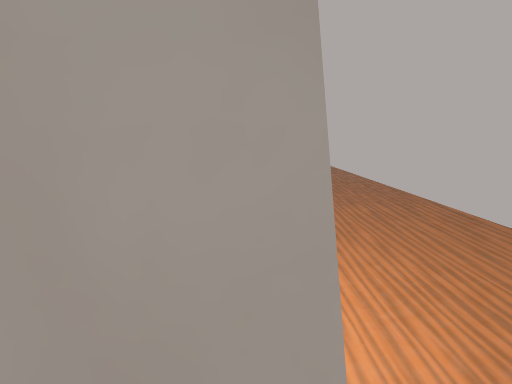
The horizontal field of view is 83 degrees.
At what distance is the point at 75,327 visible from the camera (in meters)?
0.146

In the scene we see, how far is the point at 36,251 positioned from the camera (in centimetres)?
13.6

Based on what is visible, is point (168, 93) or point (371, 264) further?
point (371, 264)

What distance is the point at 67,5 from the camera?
11.7 centimetres

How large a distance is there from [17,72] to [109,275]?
0.097m

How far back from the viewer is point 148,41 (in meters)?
0.123

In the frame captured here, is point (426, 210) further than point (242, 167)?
Yes

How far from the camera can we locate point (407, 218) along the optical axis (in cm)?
205.1

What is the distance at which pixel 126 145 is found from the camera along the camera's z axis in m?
0.131

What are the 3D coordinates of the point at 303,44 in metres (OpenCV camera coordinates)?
(0.021, -0.065, 0.129)

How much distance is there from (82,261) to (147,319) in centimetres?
4.3

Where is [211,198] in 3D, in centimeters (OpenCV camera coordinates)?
(-2.1, 0.3, 13.9)

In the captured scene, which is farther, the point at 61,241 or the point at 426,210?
the point at 426,210

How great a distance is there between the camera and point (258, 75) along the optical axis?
130 millimetres

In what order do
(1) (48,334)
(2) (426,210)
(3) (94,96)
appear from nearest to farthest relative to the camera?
1. (3) (94,96)
2. (1) (48,334)
3. (2) (426,210)

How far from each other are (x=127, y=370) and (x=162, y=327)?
0.031m

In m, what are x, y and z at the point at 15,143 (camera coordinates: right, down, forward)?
(-0.104, -0.021, 0.126)

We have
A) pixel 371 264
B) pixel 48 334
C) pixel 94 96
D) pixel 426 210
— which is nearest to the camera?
pixel 94 96

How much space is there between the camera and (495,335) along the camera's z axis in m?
0.958

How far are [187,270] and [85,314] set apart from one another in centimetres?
5.5

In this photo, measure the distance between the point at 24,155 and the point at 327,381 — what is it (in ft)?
0.638

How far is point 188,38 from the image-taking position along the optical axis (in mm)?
124

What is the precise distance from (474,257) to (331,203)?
66.59 inches
